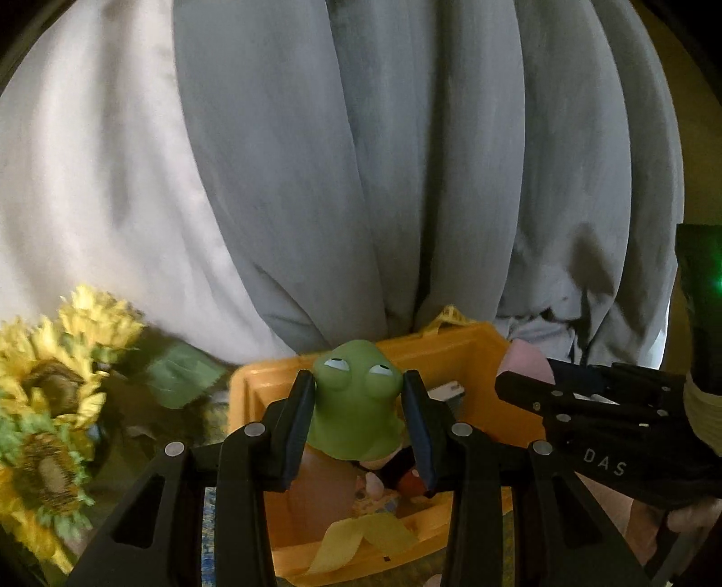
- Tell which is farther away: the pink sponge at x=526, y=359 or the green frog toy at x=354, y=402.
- the pink sponge
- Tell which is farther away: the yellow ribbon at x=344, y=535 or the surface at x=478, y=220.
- the surface at x=478, y=220
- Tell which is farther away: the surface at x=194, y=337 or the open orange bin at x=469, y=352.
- the open orange bin at x=469, y=352
